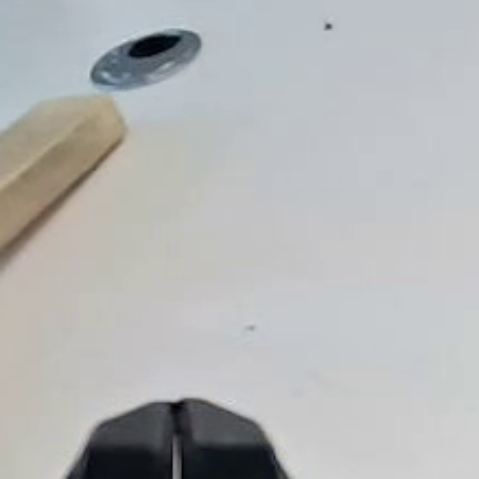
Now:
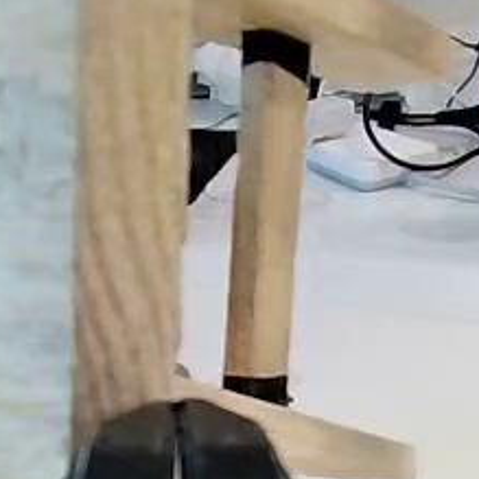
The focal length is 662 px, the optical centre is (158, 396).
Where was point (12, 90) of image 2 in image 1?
out of view
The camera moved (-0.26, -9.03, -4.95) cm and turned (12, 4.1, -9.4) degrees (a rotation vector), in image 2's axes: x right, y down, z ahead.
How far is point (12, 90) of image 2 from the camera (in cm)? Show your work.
Match in image 1: out of view, so can't triangulate
Depth by eye ≈ 10.1 cm
